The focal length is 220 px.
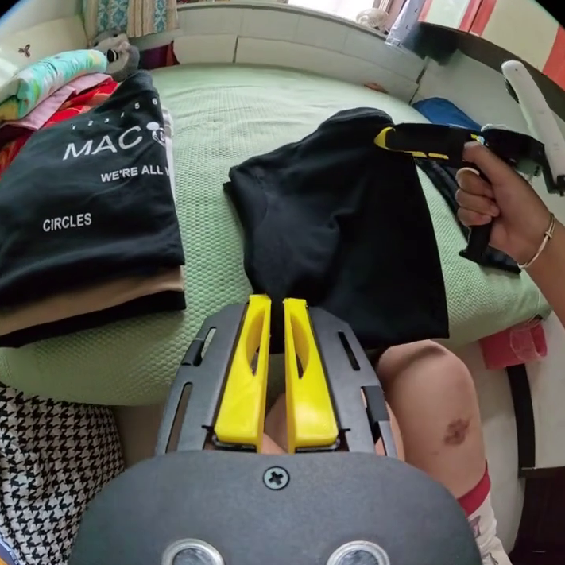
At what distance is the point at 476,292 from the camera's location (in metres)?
0.41

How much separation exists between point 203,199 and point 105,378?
0.35 meters

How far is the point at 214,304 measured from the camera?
31.1 cm

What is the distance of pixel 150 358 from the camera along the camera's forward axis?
268 millimetres

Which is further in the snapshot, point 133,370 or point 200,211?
point 200,211

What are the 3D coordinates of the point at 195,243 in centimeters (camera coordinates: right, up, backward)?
(-14.2, 6.6, -35.0)

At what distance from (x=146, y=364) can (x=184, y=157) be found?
437 millimetres

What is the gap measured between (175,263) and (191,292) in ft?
0.19

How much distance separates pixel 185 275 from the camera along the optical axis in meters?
0.32

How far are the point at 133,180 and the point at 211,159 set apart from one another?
237 millimetres

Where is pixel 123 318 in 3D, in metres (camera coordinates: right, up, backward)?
(-0.212, -0.042, -0.250)

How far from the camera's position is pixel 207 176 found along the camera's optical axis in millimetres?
421

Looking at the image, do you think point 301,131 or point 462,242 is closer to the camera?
point 462,242

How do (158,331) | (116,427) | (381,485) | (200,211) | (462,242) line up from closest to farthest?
(381,485)
(158,331)
(200,211)
(462,242)
(116,427)

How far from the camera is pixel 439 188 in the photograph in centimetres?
55.3

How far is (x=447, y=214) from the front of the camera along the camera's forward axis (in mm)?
515

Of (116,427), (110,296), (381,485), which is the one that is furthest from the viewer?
(116,427)

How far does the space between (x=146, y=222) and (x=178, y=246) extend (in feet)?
0.20

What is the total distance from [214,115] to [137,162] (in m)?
0.46

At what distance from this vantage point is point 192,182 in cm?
40.4

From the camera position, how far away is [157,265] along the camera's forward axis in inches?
10.09

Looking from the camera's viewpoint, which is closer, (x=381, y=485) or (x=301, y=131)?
(x=381, y=485)

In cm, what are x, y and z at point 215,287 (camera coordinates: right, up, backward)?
(-9.9, -0.6, -32.3)
